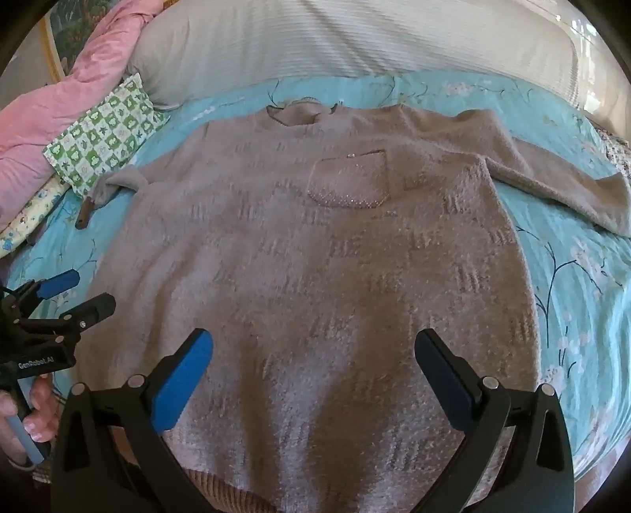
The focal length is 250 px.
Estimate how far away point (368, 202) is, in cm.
21.0
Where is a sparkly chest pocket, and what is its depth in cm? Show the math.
Position in the image: (349, 184)
Opposite edges: (306, 186), (388, 177)
Apparent size = √((388 - 306)² + (186 - 177)²) = 82 px
True size ≈ 8.1 cm
Depth = focal length × true size / apparent size = 250 × 8.1 / 82 = 24.7 cm
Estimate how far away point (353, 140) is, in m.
0.277
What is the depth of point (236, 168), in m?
0.269
